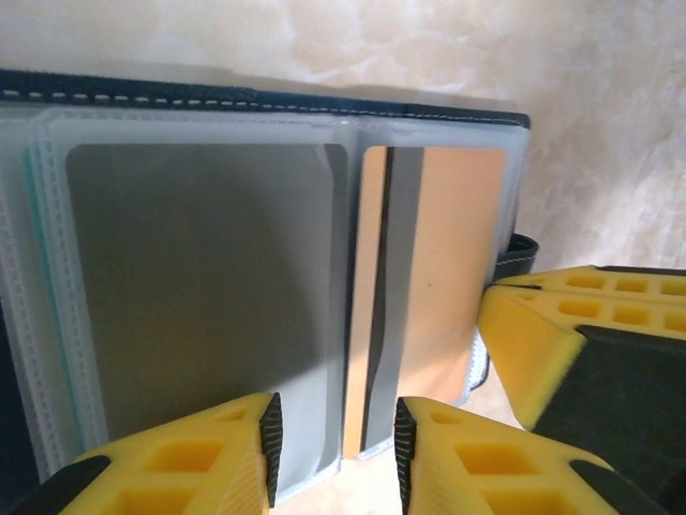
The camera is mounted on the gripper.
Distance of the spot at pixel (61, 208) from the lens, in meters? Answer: The z-distance from the camera to the spot at pixel (61, 208) is 0.064 m.
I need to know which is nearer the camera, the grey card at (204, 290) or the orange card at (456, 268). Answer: Looking at the grey card at (204, 290) and the orange card at (456, 268), the camera sits closer to the grey card.
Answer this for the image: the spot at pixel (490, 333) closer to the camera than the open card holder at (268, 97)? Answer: no
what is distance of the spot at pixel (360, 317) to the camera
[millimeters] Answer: Seen from the camera, the spot at pixel (360, 317) lies at a depth of 108 mm.
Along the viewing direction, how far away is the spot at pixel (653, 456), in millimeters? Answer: Looking through the camera, the spot at pixel (653, 456) is about 100 mm away.
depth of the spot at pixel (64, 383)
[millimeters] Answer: The estimated depth of the spot at pixel (64, 383) from the camera is 70 mm.
